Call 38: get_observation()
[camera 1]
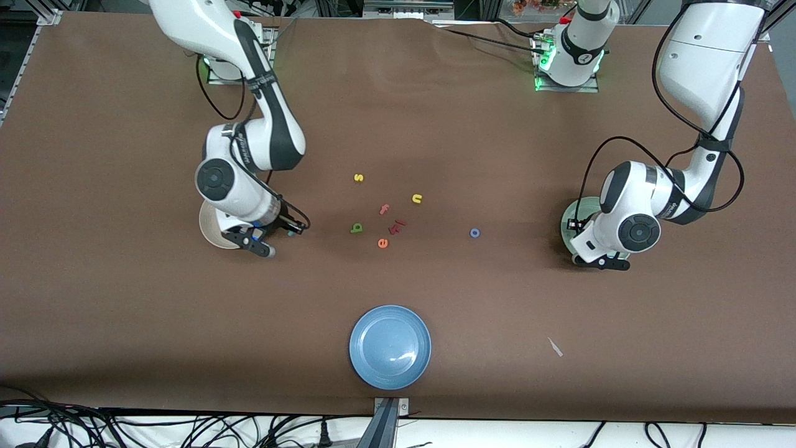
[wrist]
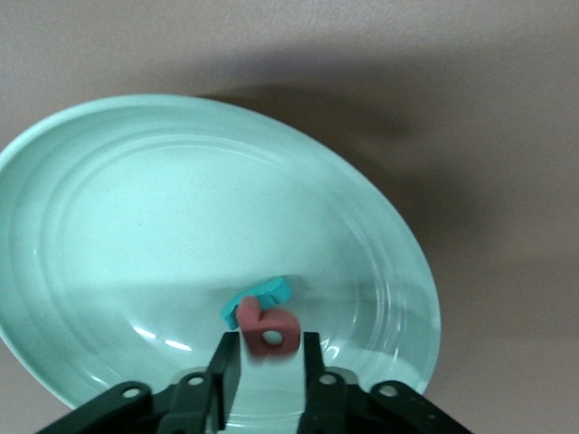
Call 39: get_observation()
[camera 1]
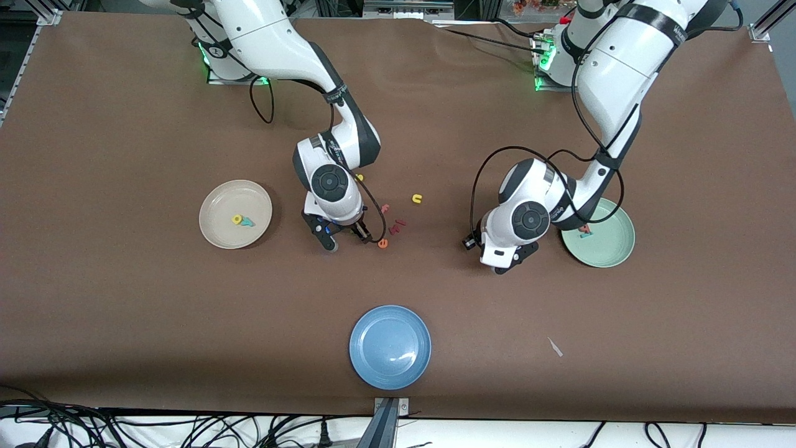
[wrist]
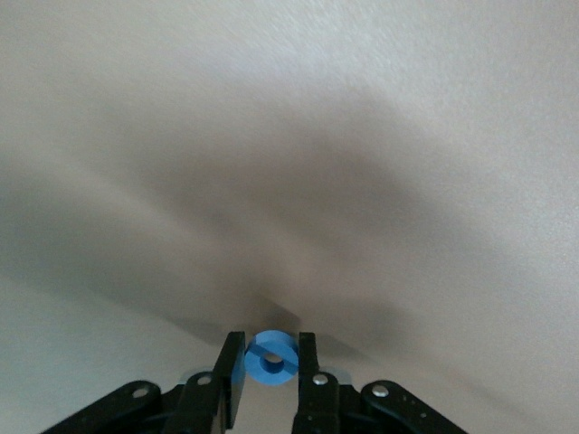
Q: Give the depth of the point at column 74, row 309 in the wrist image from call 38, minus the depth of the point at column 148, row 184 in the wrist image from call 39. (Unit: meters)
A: 0.028
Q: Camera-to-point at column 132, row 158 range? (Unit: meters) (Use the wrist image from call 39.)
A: 0.140
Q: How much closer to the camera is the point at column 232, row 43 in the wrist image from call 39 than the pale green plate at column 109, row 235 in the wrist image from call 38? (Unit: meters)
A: 0.031
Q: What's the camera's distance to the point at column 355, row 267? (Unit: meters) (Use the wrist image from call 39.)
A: 0.151
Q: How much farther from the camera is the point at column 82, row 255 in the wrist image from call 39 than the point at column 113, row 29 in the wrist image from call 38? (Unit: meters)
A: 0.035
